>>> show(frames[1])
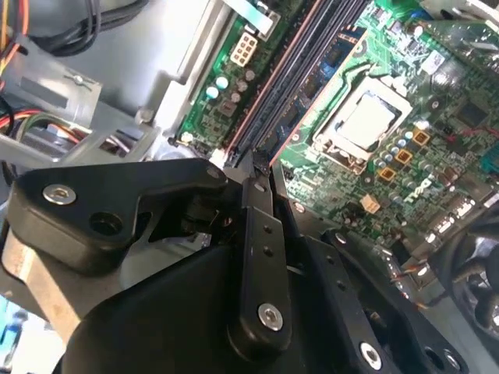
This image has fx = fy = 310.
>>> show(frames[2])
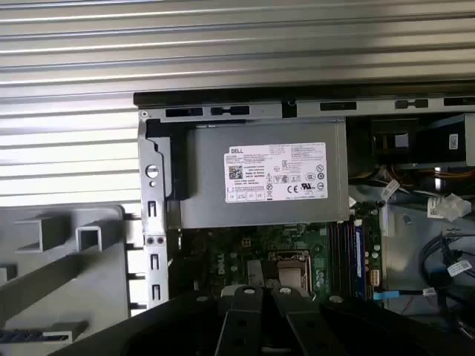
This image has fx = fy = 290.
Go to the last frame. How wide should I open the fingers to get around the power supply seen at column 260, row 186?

0.077 m

